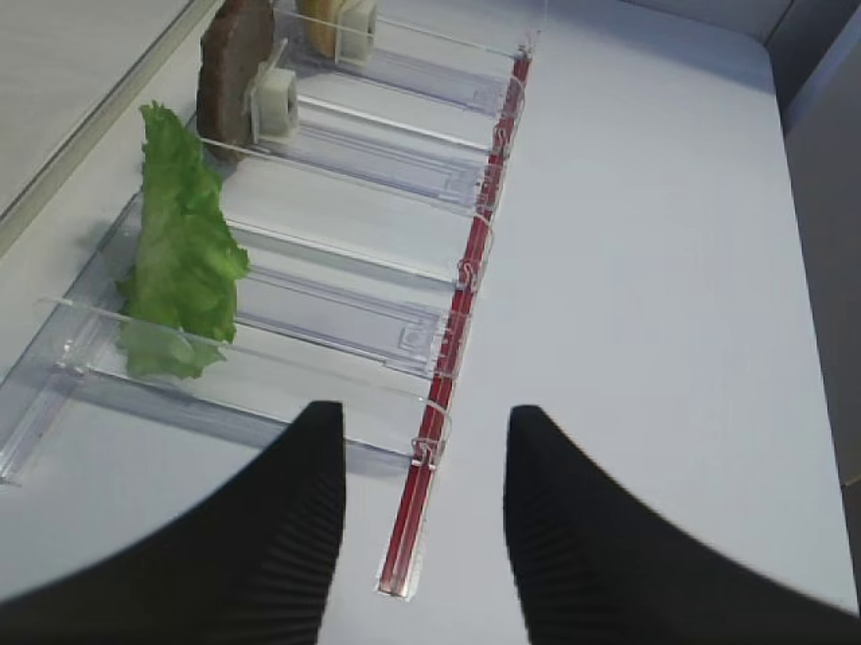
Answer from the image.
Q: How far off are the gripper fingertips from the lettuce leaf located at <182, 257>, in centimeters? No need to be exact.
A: 18
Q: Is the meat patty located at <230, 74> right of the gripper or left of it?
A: left
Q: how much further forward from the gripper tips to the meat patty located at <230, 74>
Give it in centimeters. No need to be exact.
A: 24
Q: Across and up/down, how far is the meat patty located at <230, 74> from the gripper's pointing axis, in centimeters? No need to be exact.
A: 10 to the left, then 5 up
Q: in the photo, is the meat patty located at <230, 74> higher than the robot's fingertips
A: yes
